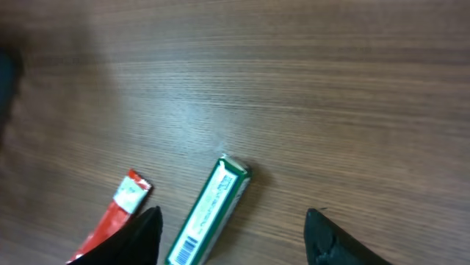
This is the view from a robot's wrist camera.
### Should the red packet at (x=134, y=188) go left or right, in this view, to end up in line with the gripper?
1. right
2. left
1. right

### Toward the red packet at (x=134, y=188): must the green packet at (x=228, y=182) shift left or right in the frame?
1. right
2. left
2. left

